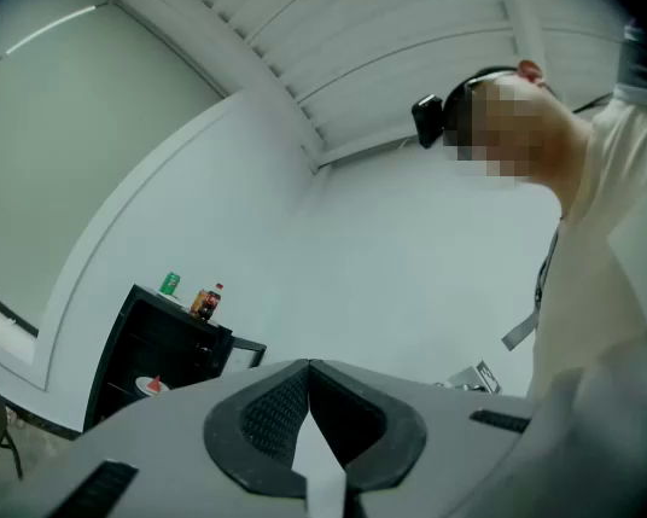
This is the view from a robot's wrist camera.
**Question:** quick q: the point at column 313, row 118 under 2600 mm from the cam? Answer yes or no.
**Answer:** yes

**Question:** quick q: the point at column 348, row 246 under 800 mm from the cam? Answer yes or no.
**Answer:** no

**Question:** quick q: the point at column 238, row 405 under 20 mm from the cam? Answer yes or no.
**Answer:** no

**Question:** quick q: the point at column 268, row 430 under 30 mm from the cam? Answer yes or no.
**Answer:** no

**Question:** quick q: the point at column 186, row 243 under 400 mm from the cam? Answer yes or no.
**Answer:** no

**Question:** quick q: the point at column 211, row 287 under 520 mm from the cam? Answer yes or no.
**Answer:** no

